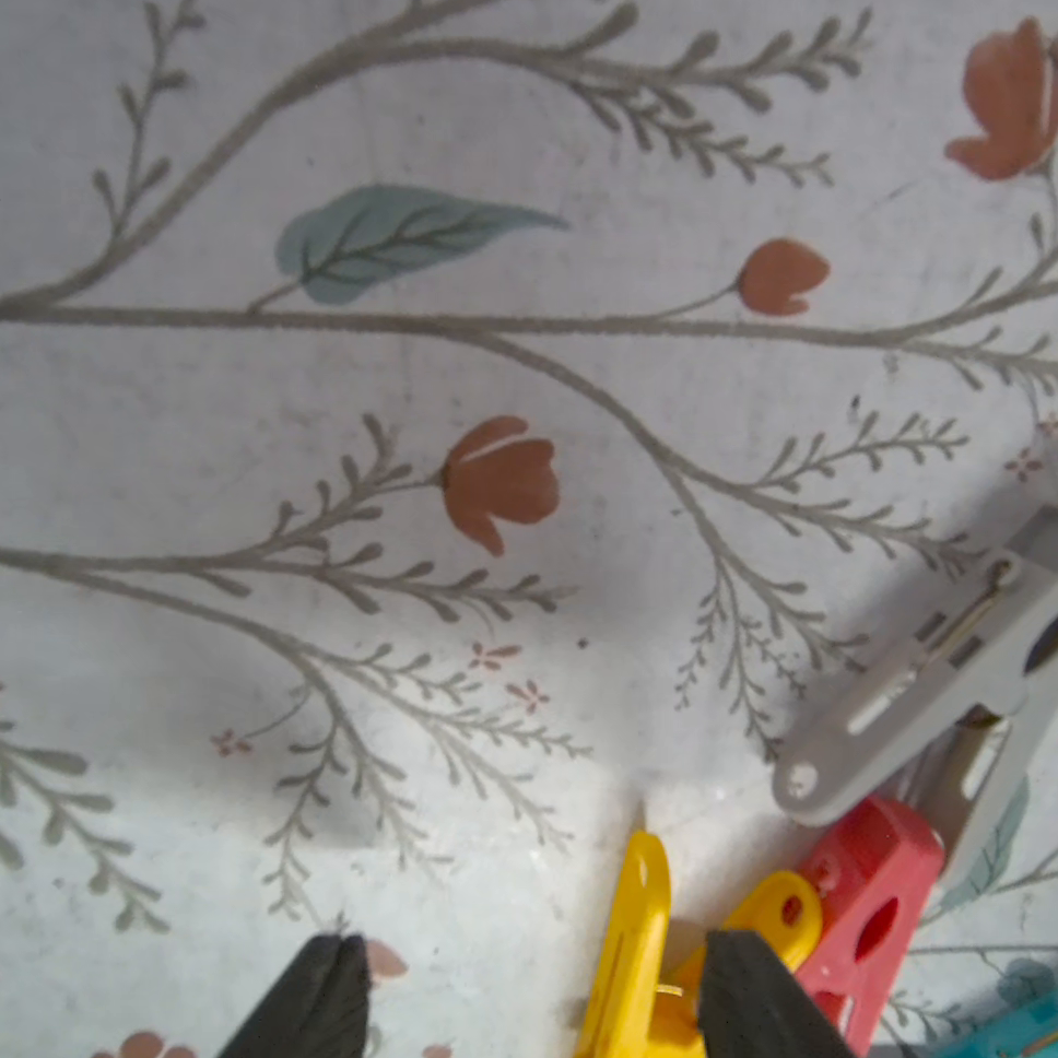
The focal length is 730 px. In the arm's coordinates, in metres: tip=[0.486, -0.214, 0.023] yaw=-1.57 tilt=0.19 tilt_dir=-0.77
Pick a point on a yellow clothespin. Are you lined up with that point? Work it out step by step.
Yellow clothespin: at (632, 1002)
Where the gripper would land: (535, 855)
Error right in the picture ≈ 0.012 m
Error up in the picture ≈ -0.013 m
Picture right, in the arm's axes = (cos(yaw), sin(yaw)) = (cos(-1.57), sin(-1.57)) = (0.001, -1.000)
Picture up, in the arm's axes = (-sin(yaw), cos(yaw)) = (1.000, 0.001)
Move = error right × picture right + error up × picture up = 0.012 × (0.001, -1.000) + (-0.013) × (1.000, 0.001) = (-0.013, -0.012) m
Goal = tip + move = (0.486, -0.214) + (-0.013, -0.012) = (0.473, -0.226) m
Length of the move = √((-0.013)² + (-0.012)²) = 0.018 m
Lined up (within 0.02 m)? 0.018 < 0.02, so yes
